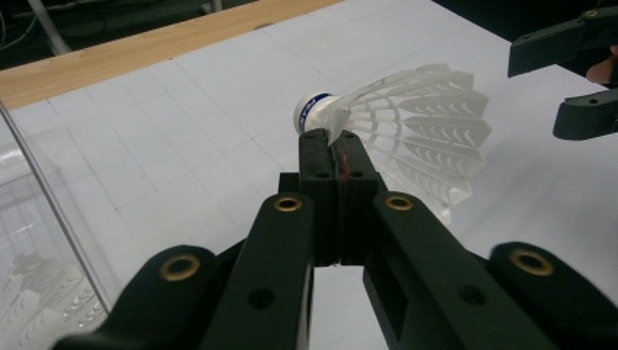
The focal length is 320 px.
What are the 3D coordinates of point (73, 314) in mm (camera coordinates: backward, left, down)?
(-183, 138, 81)

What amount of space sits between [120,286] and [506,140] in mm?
356

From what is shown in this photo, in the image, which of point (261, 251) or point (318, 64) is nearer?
point (261, 251)

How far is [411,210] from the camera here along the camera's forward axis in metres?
0.076

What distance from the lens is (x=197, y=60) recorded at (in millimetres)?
345

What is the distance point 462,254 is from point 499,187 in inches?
10.22

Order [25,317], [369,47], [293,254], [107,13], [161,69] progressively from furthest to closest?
[107,13]
[369,47]
[161,69]
[25,317]
[293,254]

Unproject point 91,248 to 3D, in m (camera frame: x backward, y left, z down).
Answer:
(-0.208, 0.145, 0.049)

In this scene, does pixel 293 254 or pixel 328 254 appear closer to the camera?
pixel 293 254

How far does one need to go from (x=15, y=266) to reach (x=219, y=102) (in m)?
0.195

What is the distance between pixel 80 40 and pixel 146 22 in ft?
1.005

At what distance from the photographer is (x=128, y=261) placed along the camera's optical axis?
20.6 cm

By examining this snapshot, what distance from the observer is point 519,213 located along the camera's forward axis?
265mm

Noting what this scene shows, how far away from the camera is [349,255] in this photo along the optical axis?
0.299 feet

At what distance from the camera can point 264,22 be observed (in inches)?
17.45

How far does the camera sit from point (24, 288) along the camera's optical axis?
18.9cm

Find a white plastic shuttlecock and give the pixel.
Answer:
(416, 127)

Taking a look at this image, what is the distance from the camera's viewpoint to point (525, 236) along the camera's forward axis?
251mm
